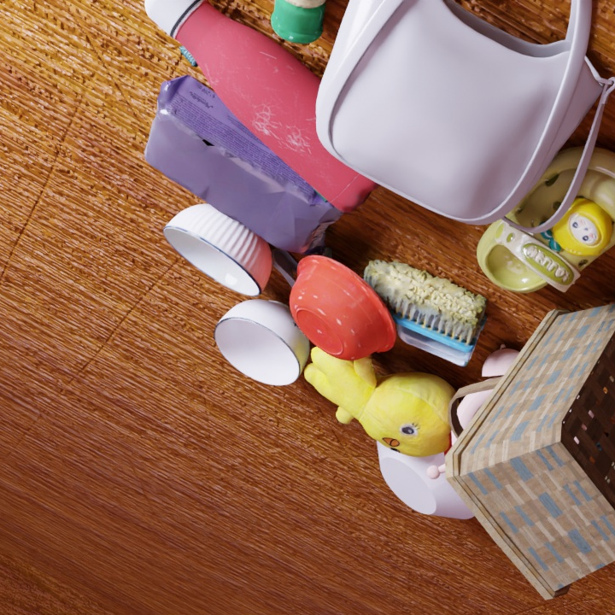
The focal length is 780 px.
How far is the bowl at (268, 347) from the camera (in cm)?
93.2
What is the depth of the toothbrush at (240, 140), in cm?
70.8
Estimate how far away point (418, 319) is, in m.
0.78
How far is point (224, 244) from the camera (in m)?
0.79
